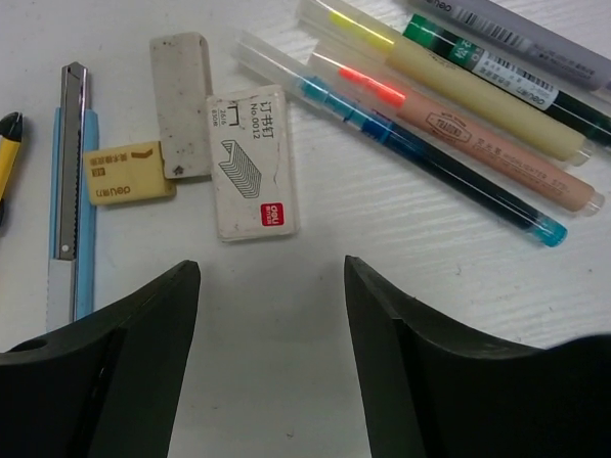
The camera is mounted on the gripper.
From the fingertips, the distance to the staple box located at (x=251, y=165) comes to 3.8 cm.
